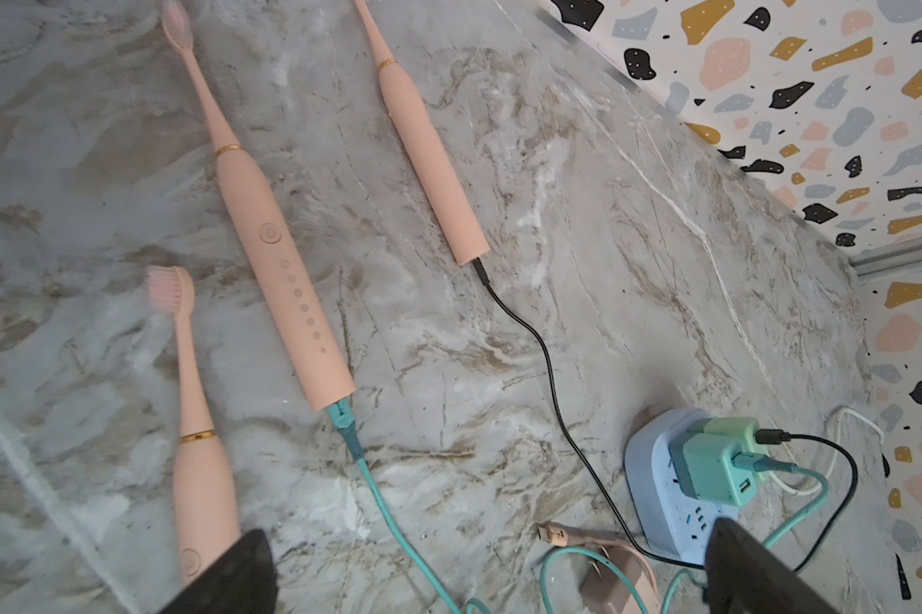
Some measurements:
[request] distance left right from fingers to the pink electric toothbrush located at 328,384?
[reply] left by 8.0 centimeters
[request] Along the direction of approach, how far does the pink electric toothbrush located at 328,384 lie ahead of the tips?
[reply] 12.5 centimeters
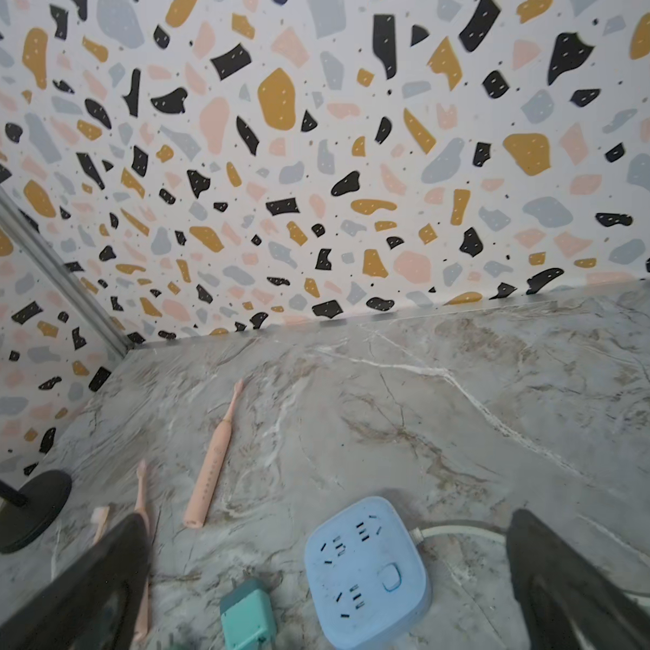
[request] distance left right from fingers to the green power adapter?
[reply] left by 7.3 centimeters
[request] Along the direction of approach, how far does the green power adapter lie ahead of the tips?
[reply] 11.4 centimeters
